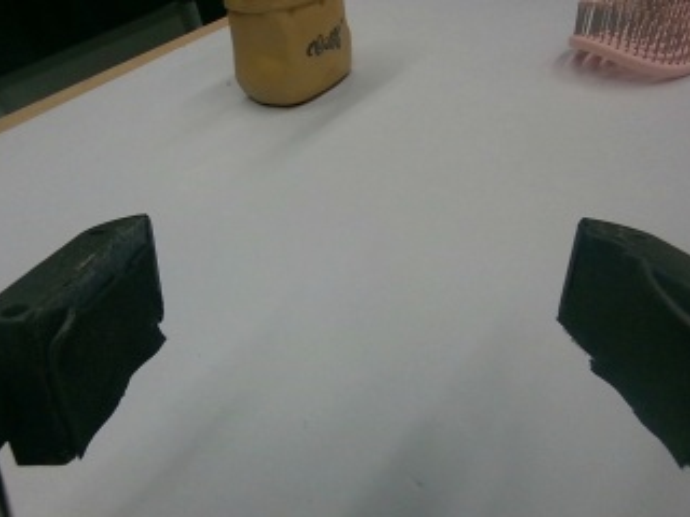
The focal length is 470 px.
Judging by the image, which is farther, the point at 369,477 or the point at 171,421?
the point at 171,421

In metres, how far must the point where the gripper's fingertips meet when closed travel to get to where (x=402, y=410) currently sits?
0.058

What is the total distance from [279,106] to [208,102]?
63mm

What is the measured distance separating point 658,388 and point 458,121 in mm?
220

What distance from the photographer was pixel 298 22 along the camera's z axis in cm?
28.1

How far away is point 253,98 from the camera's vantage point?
1.043 feet

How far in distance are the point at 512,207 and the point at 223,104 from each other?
8.79 inches

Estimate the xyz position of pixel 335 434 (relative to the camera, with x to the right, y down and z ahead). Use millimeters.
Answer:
(-3, 54, 143)

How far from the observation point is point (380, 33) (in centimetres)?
39.6

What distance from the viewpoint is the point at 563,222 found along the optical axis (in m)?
0.199

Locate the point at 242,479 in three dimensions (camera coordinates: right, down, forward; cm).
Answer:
(-3.0, 6.5, 13.6)

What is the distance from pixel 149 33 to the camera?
1640 mm

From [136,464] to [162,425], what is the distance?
0.045 ft

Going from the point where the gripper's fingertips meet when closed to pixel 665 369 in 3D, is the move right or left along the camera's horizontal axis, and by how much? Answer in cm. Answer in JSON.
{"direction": "right", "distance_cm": 4.3}

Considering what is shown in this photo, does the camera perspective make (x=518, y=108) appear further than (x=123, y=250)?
Yes

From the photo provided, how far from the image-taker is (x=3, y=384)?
6.4 centimetres

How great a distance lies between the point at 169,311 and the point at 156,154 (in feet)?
0.474

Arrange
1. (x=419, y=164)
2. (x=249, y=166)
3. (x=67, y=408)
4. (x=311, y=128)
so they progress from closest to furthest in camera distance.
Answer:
(x=67, y=408) < (x=419, y=164) < (x=249, y=166) < (x=311, y=128)

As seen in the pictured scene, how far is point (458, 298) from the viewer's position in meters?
0.176

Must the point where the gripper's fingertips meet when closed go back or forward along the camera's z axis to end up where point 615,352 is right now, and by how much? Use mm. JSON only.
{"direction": "back", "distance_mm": 28}

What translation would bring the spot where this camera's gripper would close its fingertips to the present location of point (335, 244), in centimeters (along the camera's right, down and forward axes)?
(-1.1, -0.8, 9.5)

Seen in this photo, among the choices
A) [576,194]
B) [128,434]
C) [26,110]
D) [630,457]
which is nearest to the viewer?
[630,457]

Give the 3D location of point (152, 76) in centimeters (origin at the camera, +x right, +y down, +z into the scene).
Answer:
(-16.7, -15.8, 39.8)

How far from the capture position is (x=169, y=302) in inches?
7.65

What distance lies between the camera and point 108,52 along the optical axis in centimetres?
156.8

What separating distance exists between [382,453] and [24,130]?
37.4 centimetres

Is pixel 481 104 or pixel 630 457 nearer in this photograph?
pixel 630 457
